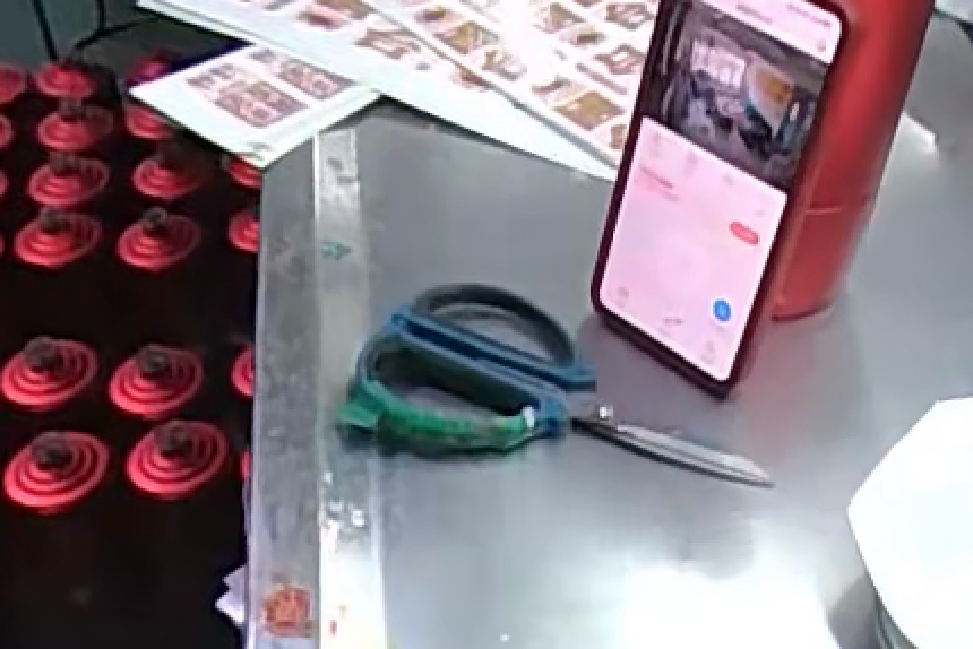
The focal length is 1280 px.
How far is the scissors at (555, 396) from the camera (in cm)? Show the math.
Edge pixels: (341, 423), (755, 463)
Real span across the view ≈ 16.7 cm
Span in the image = sqrt((755 - 341)^2 + (463 - 423)^2) = 416 px
Depth = focal length * real span / span in the image = 1280 * 16.7 / 416 = 51.4 cm
